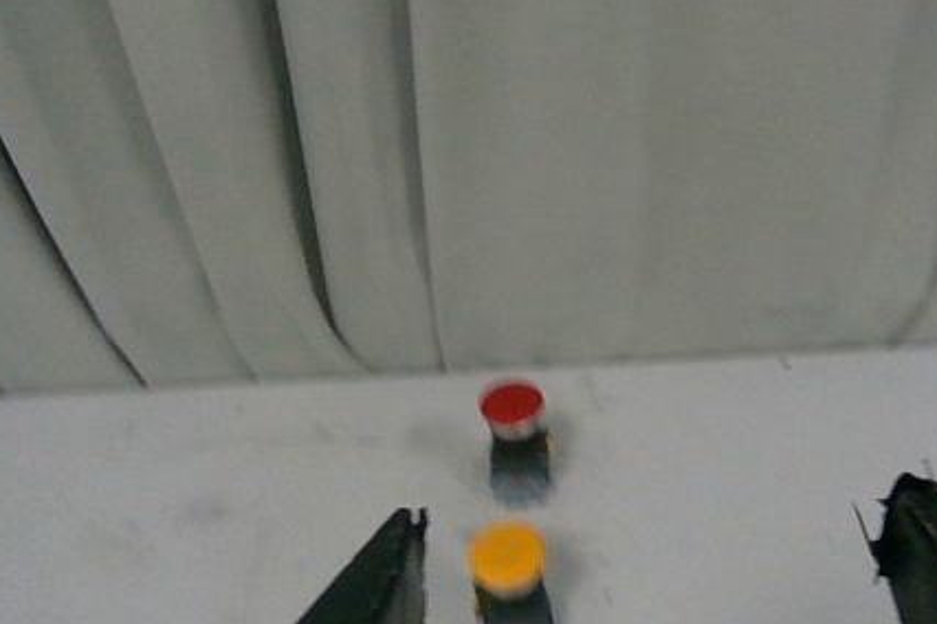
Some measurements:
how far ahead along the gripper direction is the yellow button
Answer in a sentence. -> The forward offset of the yellow button from the gripper's fingertips along the gripper's axis is 23.7 cm.
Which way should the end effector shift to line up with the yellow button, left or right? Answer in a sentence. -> To center on the yellow button, the arm must translate left.
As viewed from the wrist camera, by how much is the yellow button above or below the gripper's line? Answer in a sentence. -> In the wrist camera image, the vertical offset of the yellow button from the gripper's pointing line is 24.1 cm down.
